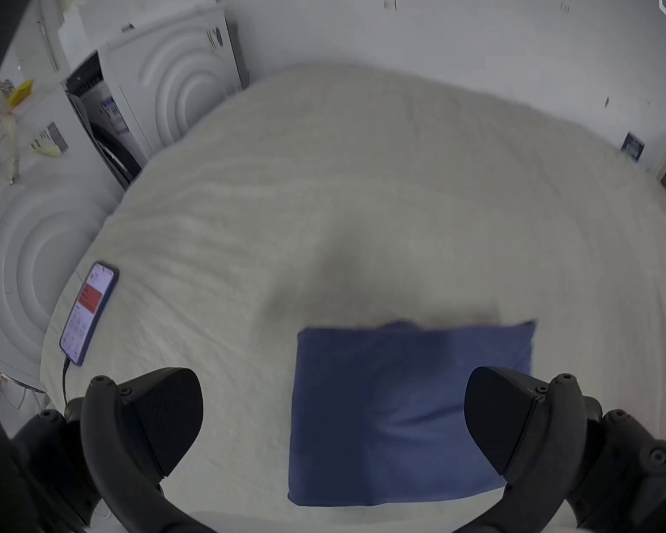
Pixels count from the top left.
> Is point x=506, y=335 at a shallower depth than point x=471, y=285?
Yes.
> i need the depth for point x=265, y=248
No need to be exact. Spell it out.
Two hundred ninety-nine millimetres.
> From the camera, how far is point x=454, y=103? No need to be exact. Spell it out.
Five hundred fourteen millimetres.
> Work out how far point x=184, y=402 is from the camera's viewpoint. No need to be exact. Spell it out.
Sixty-nine millimetres.
> Of point x=297, y=322 and point x=398, y=49, which has the smaller depth?
Point x=297, y=322.
> Find the distance between point x=265, y=248 and point x=398, y=49. No need to be exact. Spell it out.
Eight hundred ninety-six millimetres.
> In the actual world, point x=297, y=322 is how far from point x=454, y=103? No need to be exact. Spell it out.
Six hundred seventy-five millimetres.
